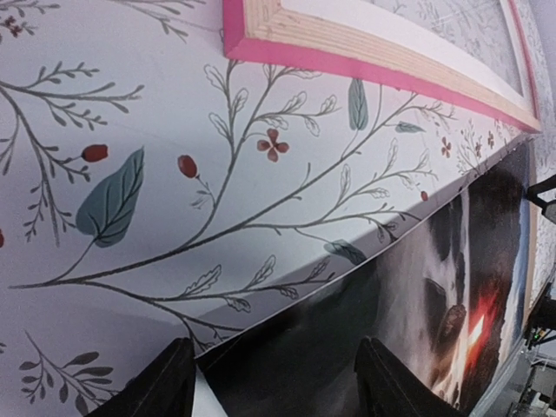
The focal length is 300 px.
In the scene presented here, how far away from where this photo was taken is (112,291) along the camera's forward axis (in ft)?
0.275

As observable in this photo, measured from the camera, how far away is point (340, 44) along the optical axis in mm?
98

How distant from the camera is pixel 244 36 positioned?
8.1 centimetres

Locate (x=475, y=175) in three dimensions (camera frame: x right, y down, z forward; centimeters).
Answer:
(15.7, -2.3, 19.5)

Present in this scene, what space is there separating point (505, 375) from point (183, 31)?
59.9 centimetres

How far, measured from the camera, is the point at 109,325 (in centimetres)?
8.3

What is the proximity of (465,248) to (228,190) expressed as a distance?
0.173 metres

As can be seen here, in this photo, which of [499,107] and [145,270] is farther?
[499,107]

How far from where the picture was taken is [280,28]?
0.282 feet

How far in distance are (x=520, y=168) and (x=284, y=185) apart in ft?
0.990

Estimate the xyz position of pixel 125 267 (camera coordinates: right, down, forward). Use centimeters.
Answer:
(-4.8, 2.0, 8.6)

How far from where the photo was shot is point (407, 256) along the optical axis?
0.140 m

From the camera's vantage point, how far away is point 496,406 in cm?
35.9

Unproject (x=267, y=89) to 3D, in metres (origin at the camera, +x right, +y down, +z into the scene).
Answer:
(-0.003, -0.044, 0.106)

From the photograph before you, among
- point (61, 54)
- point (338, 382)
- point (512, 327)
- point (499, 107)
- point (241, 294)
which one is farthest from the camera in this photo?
point (512, 327)

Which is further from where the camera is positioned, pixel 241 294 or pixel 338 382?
pixel 338 382

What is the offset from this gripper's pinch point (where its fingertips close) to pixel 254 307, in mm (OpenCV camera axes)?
(-8, -12, 15)

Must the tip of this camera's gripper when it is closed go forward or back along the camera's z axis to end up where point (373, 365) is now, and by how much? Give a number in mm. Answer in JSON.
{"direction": "back", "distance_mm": 17}

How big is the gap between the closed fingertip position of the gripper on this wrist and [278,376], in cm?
2.6

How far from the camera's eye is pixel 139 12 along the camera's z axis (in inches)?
3.18

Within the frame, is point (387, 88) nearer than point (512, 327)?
Yes

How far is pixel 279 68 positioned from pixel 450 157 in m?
0.134

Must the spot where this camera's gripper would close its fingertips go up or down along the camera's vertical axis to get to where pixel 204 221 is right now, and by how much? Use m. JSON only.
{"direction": "up", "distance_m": 0.046}

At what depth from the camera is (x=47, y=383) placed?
0.231 ft

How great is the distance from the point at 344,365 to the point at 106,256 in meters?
0.117

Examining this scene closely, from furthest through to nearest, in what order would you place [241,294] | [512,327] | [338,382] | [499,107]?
[512,327], [499,107], [338,382], [241,294]

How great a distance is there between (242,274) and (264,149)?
0.152 ft
